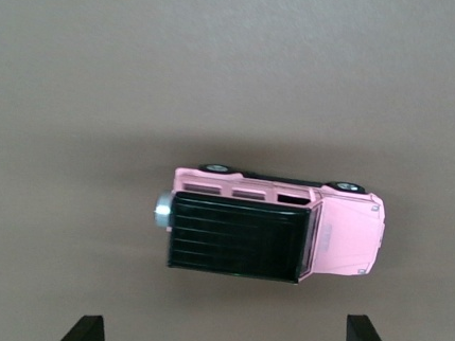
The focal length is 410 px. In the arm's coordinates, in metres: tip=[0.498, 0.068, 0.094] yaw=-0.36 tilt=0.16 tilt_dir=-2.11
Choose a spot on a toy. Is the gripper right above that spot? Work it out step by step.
Toy: at (270, 235)
Where the gripper would land: (235, 260)
Error right in the picture ≈ 0.018 m
Error up in the picture ≈ 0.013 m
Picture right, in the arm's axes = (cos(yaw), sin(yaw)) = (cos(-0.36), sin(-0.36)) = (0.936, -0.352)
Picture up, in the arm's axes = (-sin(yaw), cos(yaw)) = (0.352, 0.936)
Move = error right * picture right + error up * picture up = 0.018 * (0.936, -0.352) + 0.013 * (0.352, 0.936) = (0.021, 0.006) m
New position = tip + move = (0.498, 0.068) + (0.021, 0.006) = (0.519, 0.074) m
Length of the move = sqrt(0.021^2 + 0.006^2) = 0.022 m
Lined up (within 0.02 m)? 0.022 >= 0.02, so no
